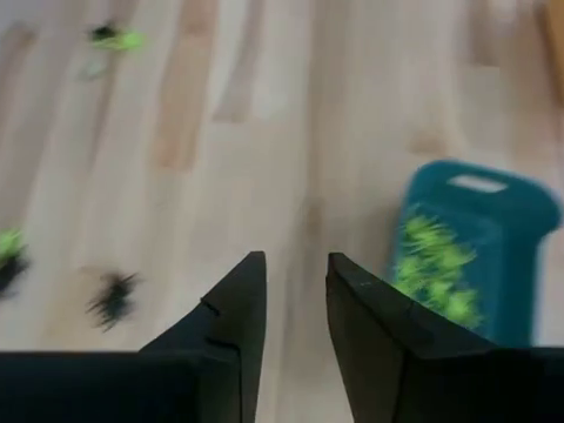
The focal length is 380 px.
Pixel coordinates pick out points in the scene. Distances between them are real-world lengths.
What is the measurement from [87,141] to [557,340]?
405 mm

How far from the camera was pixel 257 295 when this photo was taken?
0.264ft

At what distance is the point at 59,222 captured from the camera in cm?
30.5

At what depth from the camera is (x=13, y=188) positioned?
31.3cm

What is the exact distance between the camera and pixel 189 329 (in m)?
0.064

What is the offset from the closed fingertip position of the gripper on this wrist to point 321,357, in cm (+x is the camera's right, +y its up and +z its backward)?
(2.2, -8.8, -16.8)

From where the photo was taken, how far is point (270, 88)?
34.5cm

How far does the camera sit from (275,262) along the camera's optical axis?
298mm

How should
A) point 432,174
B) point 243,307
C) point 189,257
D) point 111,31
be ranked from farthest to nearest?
point 111,31 > point 189,257 > point 432,174 > point 243,307

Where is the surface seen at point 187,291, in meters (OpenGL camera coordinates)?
(-0.073, -0.061, -0.290)

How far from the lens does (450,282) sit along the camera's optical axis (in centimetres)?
28.7

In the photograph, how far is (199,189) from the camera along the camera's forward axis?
31.5 cm

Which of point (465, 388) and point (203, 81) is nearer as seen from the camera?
point (465, 388)

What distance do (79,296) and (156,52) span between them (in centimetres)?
23.1

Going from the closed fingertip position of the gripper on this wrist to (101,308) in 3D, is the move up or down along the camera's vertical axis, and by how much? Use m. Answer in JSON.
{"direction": "down", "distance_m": 0.056}

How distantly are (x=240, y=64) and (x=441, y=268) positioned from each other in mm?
248

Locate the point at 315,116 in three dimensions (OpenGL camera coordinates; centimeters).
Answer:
(2.9, 8.3, -33.8)

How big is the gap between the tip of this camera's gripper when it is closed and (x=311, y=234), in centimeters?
19.6

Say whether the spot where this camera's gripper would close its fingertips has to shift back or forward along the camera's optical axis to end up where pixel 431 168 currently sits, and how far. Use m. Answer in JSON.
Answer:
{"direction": "forward", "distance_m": 0.152}

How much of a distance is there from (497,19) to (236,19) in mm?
253

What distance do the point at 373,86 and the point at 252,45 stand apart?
120 millimetres

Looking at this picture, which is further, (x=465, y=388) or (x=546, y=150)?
(x=546, y=150)

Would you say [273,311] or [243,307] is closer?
[243,307]

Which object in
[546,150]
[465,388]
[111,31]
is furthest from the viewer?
[111,31]

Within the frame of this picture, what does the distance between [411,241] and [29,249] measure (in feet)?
0.989

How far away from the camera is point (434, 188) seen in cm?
28.7

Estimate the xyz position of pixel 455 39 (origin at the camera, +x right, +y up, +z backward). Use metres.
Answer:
(0.164, 0.163, -0.365)
